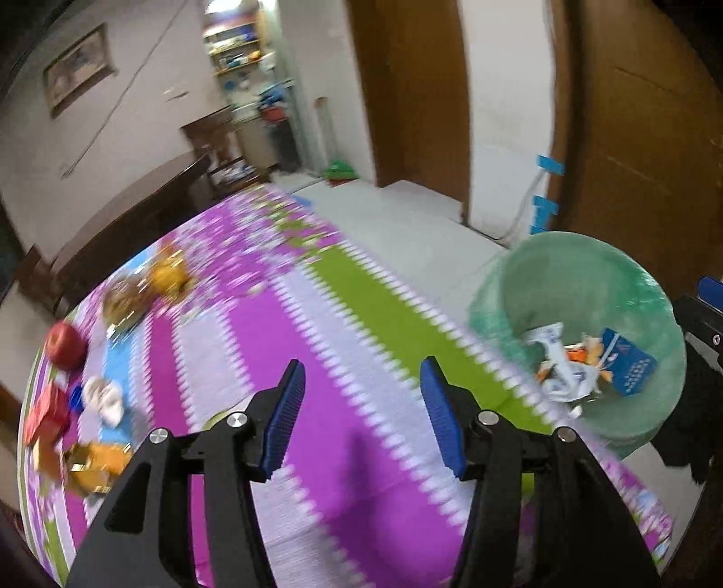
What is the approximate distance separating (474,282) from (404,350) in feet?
3.912

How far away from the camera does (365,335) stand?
0.670 ft

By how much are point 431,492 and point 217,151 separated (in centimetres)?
229.4

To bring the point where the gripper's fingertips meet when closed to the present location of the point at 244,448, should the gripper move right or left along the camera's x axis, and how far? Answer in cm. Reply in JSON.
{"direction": "left", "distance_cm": 3.5}

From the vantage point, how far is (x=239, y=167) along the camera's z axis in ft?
5.650

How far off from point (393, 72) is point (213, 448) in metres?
2.201

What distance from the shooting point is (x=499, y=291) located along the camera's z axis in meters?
0.225

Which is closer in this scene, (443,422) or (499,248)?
(443,422)

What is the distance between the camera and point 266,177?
164.9 centimetres

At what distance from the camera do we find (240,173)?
1.642 m

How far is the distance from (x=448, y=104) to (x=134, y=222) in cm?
177.9

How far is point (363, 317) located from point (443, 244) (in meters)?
1.393

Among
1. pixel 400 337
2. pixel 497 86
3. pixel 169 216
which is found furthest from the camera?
pixel 169 216

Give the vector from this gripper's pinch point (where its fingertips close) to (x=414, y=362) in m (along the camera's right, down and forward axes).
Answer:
(0.034, 0.007, 0.051)

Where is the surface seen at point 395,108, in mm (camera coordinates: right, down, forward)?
(232, -1448, 1729)

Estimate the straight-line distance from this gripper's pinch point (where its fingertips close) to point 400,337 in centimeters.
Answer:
7.3

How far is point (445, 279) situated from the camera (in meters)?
1.309

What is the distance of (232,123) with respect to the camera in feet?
5.281

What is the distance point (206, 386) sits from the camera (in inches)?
7.54

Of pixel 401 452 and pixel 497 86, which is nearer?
pixel 401 452

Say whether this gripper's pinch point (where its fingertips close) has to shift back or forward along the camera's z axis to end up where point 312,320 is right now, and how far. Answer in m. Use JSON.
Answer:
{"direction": "forward", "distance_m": 0.094}

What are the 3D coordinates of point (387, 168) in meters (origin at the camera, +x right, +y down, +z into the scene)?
(0.188, -1.057, 2.046)

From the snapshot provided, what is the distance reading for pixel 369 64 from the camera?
4.665 feet

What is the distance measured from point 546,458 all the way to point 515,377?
107mm

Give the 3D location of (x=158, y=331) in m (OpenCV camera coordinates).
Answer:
(-0.232, 0.035, 0.249)

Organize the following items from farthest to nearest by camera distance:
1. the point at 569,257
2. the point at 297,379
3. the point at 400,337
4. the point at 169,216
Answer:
the point at 169,216 > the point at 569,257 > the point at 400,337 > the point at 297,379
